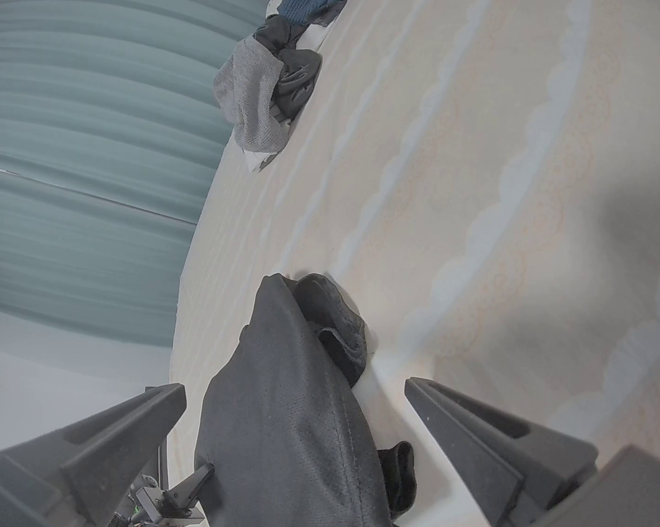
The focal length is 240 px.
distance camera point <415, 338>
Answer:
Point <415, 338> lies at roughly 11.6 cm from the camera.
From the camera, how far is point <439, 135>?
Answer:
The image puts point <439, 135> at a depth of 12.8 cm.
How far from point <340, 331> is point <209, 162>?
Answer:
Point <209, 162> and point <340, 331> are 154.9 cm apart.
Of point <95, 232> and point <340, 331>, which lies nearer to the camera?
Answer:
Point <95, 232> and point <340, 331> differ in depth, and the closer of them is point <340, 331>.
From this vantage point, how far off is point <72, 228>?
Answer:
From the lens, point <72, 228> is about 110.0 cm away.
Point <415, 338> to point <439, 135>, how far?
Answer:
The straight-line distance between point <415, 338> and point <439, 135> is 11.2 cm.
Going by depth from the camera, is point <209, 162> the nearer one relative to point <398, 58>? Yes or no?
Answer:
No.
